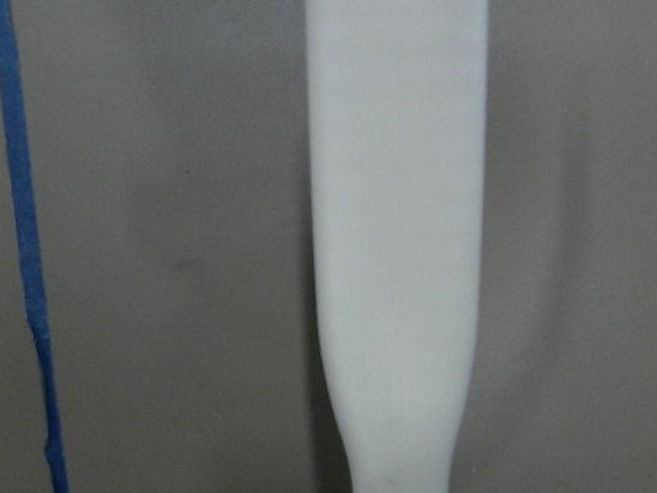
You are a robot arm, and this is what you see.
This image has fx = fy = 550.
From where the camera stands, is the point at (487, 452) or the point at (343, 262) closer? Answer: the point at (343, 262)
How far back from the lens is the point at (255, 450)? Give it in inches. Answer: 10.5 inches
please estimate depth for the point at (603, 236)
Give it in inches. Answer: 9.9 inches
